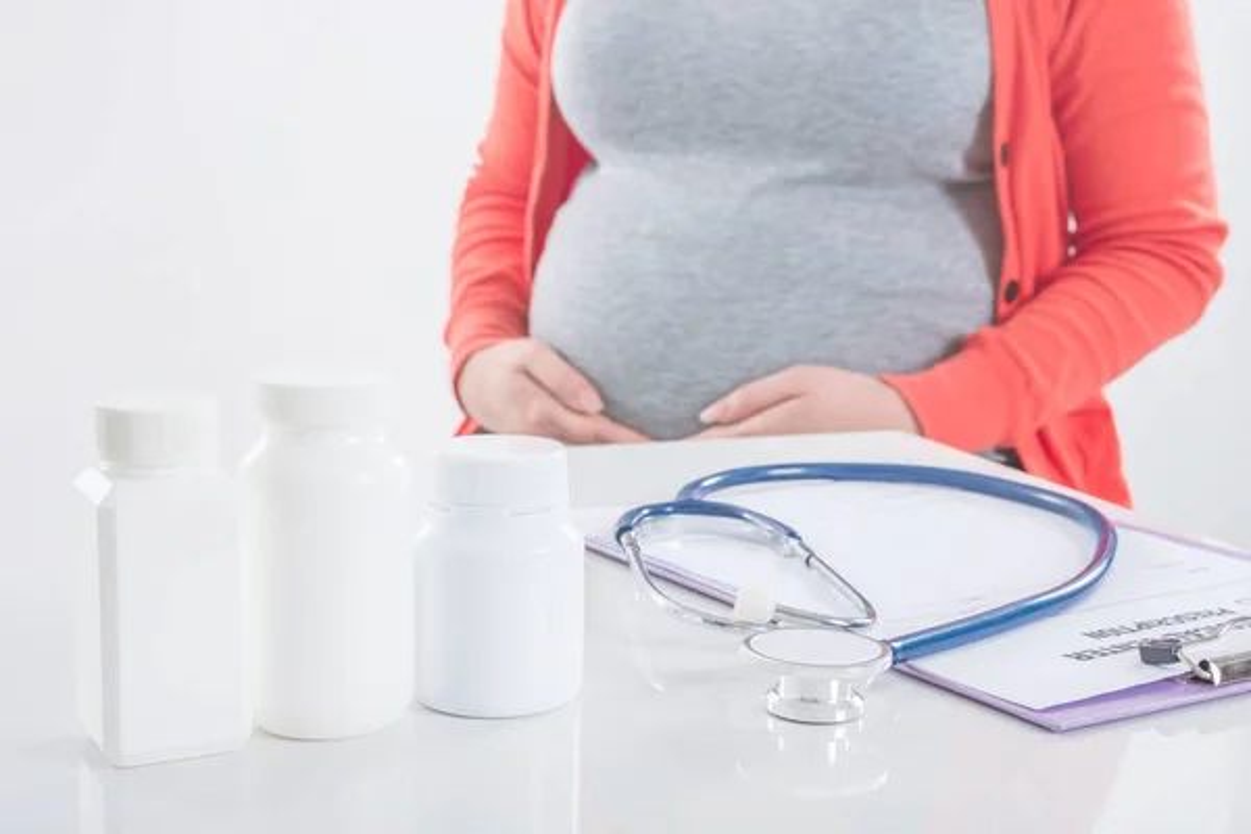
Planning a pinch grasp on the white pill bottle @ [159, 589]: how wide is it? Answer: roughly 4.6 centimetres
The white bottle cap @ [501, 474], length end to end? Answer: roughly 4.0 centimetres
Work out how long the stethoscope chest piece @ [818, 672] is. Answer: roughly 4.6 centimetres
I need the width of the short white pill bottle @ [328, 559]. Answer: roughly 4.7 centimetres
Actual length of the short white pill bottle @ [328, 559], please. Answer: roughly 10.5 centimetres
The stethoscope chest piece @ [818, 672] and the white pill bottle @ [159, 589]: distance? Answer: roughly 20.1 centimetres
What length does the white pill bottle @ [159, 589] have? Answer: roughly 10.2 centimetres
